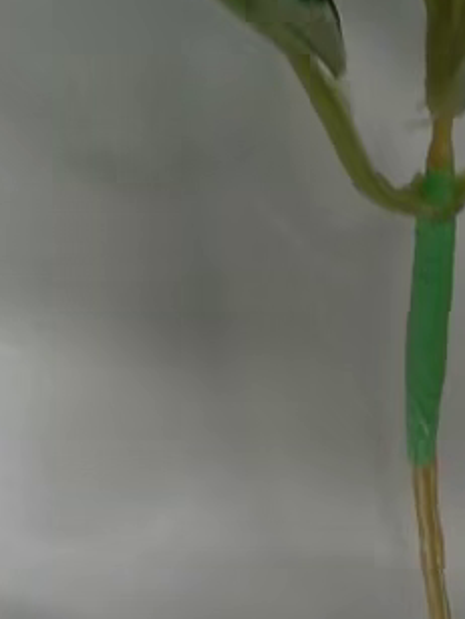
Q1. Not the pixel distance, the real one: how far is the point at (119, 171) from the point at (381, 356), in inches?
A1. It comes to 1.8in.

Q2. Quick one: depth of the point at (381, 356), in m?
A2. 0.115m.

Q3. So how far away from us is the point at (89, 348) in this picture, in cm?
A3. That's 11.7cm.

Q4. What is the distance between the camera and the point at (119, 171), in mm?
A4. 106mm, roughly.

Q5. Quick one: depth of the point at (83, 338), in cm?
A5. The point at (83, 338) sits about 11.6cm away.

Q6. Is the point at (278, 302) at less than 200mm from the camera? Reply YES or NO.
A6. YES.

